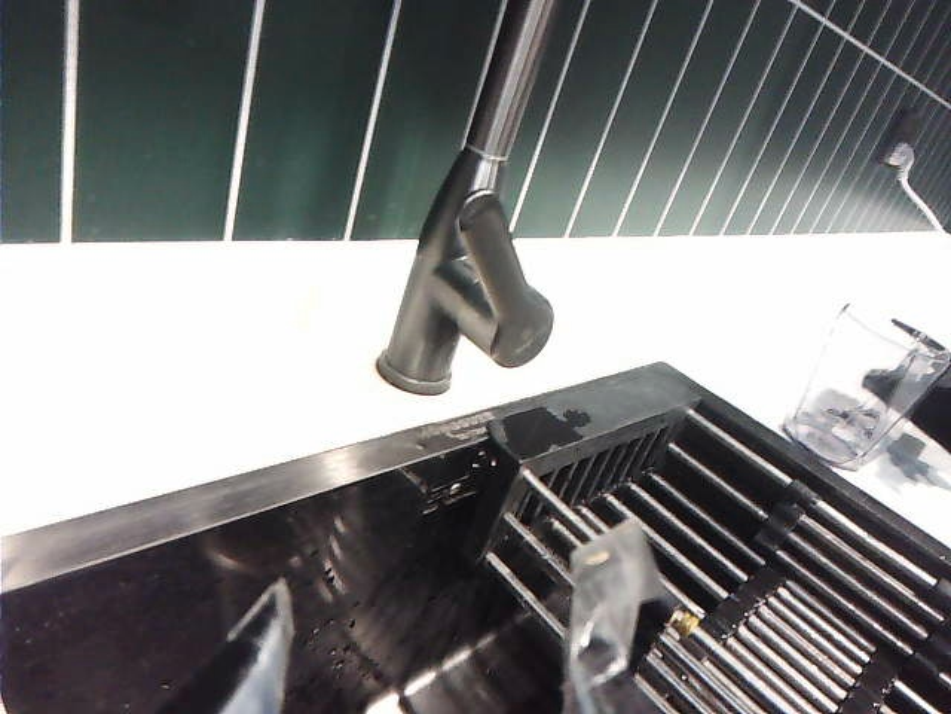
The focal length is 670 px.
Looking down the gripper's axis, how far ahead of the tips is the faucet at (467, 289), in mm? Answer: 258 millimeters
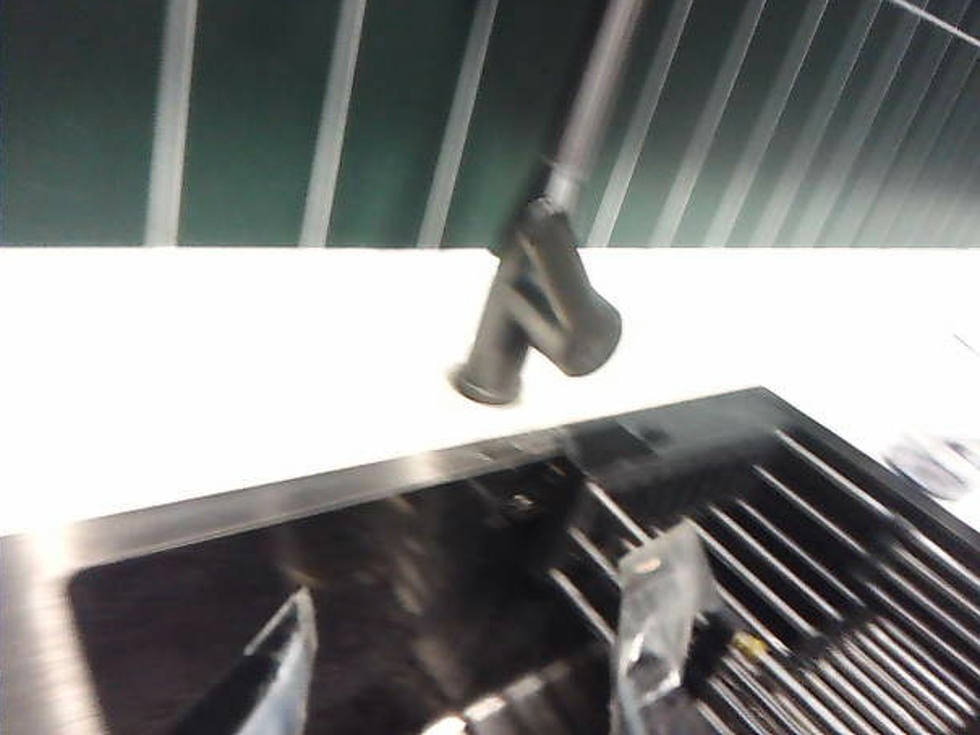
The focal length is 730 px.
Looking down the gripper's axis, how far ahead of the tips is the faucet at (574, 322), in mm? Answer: 245 millimeters
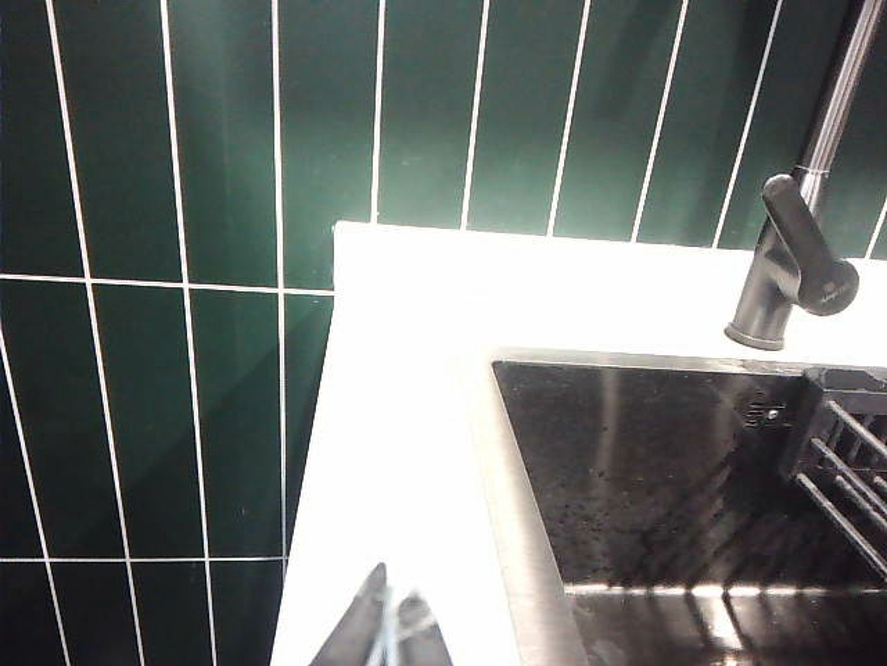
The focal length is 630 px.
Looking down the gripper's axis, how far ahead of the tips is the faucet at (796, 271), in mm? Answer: 348 millimeters
